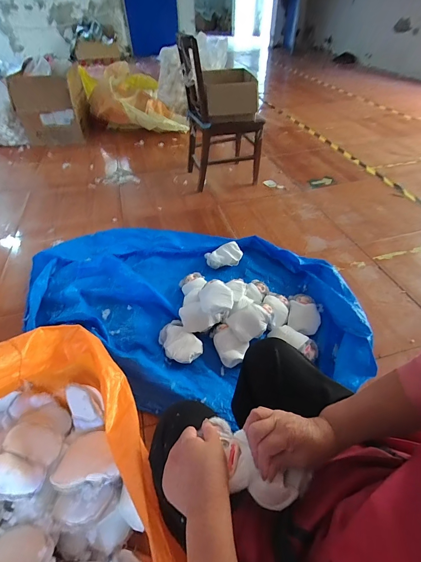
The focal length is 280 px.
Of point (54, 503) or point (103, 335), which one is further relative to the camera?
point (103, 335)

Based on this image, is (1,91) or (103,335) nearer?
(103,335)

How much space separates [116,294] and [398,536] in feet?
3.709

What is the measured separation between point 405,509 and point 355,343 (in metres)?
0.820

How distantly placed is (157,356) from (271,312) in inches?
17.50

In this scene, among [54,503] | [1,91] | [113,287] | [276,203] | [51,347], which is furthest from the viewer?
[1,91]

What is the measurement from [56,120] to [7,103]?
1.169 feet

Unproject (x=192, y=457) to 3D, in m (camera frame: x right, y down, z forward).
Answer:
(-0.024, 0.238, 0.376)

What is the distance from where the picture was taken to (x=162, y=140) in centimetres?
241.3

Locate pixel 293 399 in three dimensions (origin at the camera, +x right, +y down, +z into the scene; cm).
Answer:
(16.3, 23.2, 54.7)

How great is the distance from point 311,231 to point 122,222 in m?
1.102

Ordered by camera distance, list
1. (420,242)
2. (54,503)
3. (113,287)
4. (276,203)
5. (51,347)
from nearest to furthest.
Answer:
(54,503) → (51,347) → (113,287) → (420,242) → (276,203)

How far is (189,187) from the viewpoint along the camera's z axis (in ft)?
6.073

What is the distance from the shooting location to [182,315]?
1061 millimetres

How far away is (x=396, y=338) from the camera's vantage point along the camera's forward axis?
42.45 inches

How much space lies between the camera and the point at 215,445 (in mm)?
399

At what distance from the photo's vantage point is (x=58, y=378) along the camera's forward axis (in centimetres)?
88.8

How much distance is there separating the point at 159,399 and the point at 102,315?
17.92 inches

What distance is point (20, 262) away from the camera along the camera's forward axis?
1477 millimetres

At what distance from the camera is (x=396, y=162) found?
7.016ft

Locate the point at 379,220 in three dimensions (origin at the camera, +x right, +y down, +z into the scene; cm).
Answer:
(97.0, -34.7, 159.9)

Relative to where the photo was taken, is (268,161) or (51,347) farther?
(268,161)

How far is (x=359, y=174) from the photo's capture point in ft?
6.738
